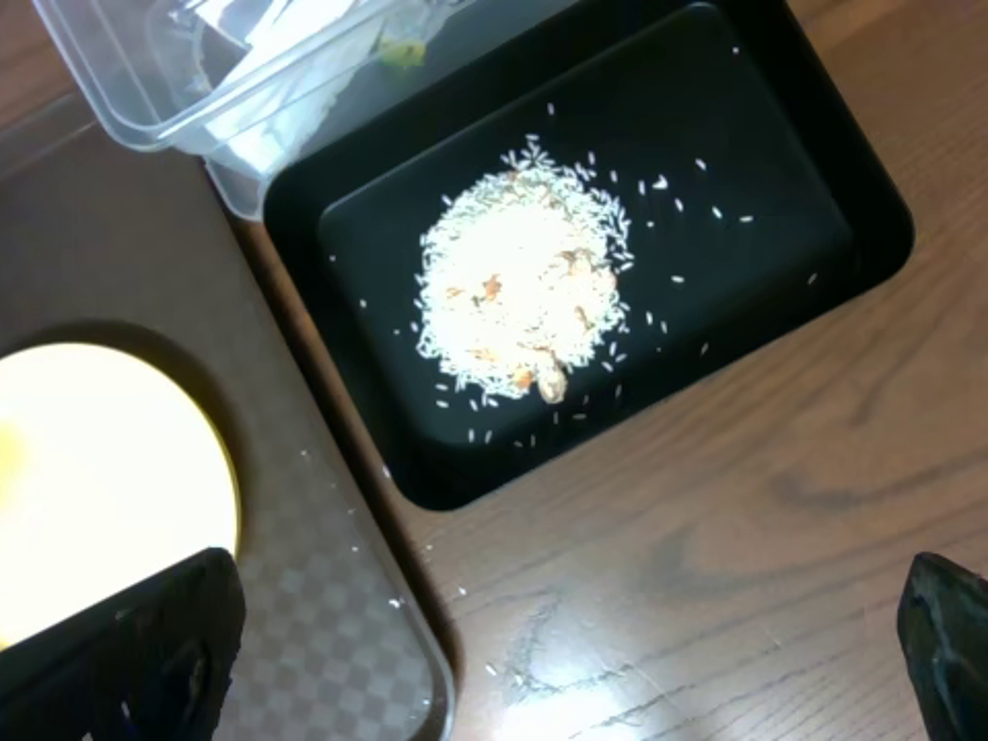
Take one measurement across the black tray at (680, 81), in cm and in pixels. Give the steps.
Actual size ≈ 27.8 cm
Opposite edges: (332, 355), (833, 87)
Apparent size = sqrt((833 - 332)^2 + (355 - 87)^2) = 568 px
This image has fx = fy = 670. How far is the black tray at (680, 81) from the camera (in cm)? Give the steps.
Distance = focal length * actual size / apparent size = 670 * 27.8 / 568 = 32.8 cm
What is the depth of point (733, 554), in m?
0.341
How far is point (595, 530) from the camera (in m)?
0.346
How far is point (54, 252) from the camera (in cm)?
37.1
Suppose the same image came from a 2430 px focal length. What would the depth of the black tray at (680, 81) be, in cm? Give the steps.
Distance = focal length * actual size / apparent size = 2430 * 27.8 / 568 = 118.9 cm
